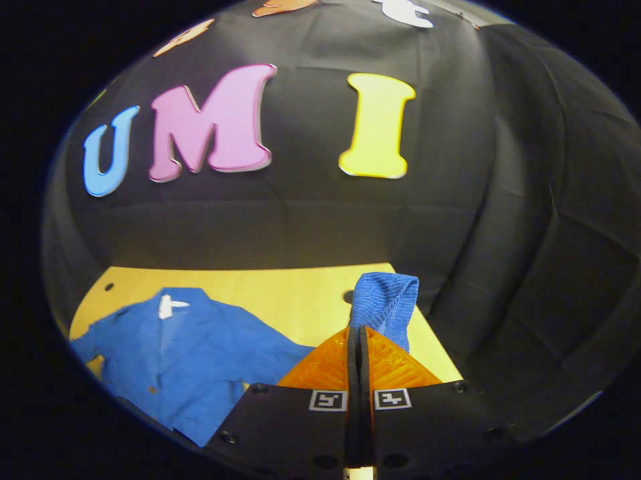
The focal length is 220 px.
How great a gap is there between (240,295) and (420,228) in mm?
496

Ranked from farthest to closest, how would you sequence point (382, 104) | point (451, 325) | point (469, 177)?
point (451, 325)
point (469, 177)
point (382, 104)

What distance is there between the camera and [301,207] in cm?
47.5

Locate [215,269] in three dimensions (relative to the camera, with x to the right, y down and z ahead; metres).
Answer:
(-0.310, 0.092, 0.567)

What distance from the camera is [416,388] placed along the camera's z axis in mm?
57

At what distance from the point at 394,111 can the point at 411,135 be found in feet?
0.25

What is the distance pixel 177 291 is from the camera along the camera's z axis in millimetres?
467

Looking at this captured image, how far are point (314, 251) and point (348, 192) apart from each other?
19.1cm

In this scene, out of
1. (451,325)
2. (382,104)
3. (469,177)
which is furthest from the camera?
(451,325)

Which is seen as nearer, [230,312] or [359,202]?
[230,312]

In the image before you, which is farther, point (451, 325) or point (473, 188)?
point (451, 325)

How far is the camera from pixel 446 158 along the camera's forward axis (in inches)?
16.51

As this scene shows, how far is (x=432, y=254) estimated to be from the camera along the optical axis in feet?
1.85

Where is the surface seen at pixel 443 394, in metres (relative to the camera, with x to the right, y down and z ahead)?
(0.042, 0.065, 0.049)

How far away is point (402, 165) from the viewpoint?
1.404 ft

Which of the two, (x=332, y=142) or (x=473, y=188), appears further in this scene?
(x=473, y=188)

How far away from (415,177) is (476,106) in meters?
0.31

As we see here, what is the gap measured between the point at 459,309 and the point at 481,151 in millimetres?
588

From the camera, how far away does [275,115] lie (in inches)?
14.35

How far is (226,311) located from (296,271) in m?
0.23

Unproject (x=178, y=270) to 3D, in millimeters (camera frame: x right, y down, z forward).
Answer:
(-463, 104, 572)

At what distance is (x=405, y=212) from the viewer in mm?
491

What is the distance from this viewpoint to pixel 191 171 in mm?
412
